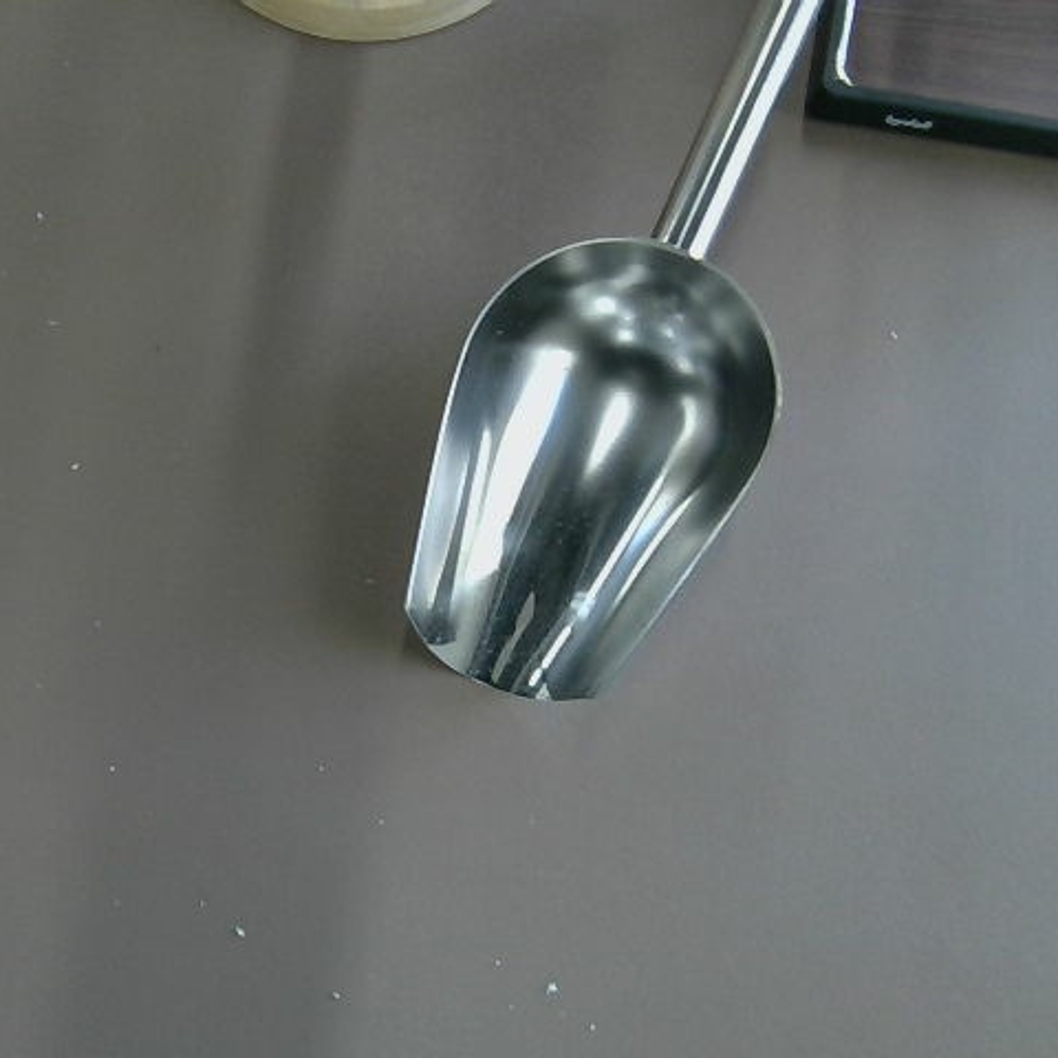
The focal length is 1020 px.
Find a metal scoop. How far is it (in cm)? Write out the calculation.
Location: (613, 391)
Endpoints: (501, 290), (778, 387)
Apparent size = √((778 - 501)² + (387 - 290)²) = 293 px
Actual size ≈ 8.8 cm
Distance from the camera = focal length · actual size / apparent size = 1020 · 8.8 / 293 = 30.6 cm
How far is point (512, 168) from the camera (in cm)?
36.2
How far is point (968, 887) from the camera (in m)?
0.331
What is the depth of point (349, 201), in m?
0.361
